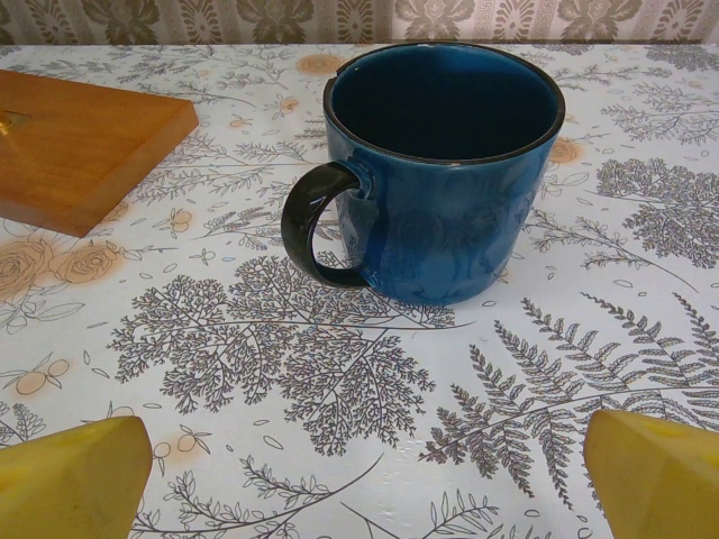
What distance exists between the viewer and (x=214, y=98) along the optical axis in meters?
0.34

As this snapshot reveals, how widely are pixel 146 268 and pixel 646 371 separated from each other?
0.24 metres

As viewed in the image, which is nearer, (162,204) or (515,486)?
(515,486)

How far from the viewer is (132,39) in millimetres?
414

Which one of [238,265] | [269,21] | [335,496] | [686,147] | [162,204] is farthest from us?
[269,21]

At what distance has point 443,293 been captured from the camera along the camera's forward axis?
0.635 ft

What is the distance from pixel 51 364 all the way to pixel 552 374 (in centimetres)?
21.5

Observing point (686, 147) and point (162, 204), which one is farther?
point (686, 147)

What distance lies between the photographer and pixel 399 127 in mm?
205

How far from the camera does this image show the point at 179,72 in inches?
14.32

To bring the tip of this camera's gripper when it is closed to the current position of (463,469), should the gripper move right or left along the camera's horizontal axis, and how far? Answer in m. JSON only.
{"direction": "right", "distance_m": 0.035}

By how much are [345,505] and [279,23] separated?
401 mm

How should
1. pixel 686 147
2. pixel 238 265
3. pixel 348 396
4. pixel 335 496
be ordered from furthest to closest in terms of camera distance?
pixel 686 147, pixel 238 265, pixel 348 396, pixel 335 496

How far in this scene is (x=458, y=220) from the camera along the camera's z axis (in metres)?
0.15

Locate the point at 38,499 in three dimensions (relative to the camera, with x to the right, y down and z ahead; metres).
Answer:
(-0.047, 0.034, 0.064)

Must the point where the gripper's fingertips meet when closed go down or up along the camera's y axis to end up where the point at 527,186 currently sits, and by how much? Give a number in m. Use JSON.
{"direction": "up", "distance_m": 0.065}

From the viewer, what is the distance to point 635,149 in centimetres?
28.2

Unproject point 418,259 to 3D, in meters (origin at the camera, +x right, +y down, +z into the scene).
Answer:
(0.022, -0.004, 0.173)

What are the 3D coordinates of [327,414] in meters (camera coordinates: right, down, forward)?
(-0.014, 0.057, 0.172)

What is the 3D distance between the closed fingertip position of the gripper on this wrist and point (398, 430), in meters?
0.08

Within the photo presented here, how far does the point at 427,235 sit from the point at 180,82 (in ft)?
0.96

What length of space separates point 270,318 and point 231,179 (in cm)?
10.9

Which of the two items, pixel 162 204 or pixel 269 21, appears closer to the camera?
pixel 162 204

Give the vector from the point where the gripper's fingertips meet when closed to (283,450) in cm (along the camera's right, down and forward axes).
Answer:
(-3.1, 3.2, 7.0)

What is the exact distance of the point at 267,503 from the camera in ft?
0.50

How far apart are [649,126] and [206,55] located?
1.174ft

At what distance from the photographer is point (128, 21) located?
0.40 meters
